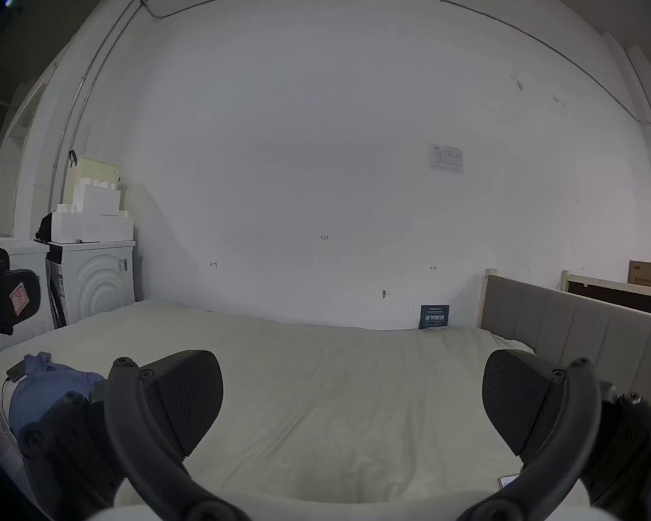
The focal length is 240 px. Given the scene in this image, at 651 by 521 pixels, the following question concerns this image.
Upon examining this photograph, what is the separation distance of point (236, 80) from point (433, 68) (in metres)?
1.323

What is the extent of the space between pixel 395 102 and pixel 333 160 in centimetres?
53.5

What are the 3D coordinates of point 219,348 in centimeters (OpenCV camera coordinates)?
(-41.2, 34.0, 82.3)

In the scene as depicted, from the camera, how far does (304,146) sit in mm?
1202

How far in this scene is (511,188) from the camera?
1.125 metres

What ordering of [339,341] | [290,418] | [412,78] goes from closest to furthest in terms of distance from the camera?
[290,418] → [339,341] → [412,78]

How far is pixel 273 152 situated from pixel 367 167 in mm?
539

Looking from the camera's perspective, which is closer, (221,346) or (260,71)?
(221,346)

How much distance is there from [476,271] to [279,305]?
1.151 metres

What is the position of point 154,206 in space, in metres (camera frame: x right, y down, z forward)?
(-1.159, -0.329, 1.295)

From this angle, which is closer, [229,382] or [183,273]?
[229,382]

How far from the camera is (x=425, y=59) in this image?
1.075 meters

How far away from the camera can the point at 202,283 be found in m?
1.304

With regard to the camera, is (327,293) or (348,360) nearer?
(348,360)

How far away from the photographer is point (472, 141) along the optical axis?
3.674 feet

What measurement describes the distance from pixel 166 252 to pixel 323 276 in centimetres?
102.7

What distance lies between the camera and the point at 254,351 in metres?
0.847

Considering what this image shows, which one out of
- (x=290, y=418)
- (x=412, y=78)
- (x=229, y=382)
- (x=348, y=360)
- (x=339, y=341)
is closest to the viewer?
(x=290, y=418)

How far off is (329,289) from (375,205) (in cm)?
51.4

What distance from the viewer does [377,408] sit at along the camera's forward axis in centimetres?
54.7

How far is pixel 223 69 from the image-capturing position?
118.9 cm

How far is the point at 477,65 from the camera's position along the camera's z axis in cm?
103.7

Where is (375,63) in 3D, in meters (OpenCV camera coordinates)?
(0.287, -1.239, 1.112)
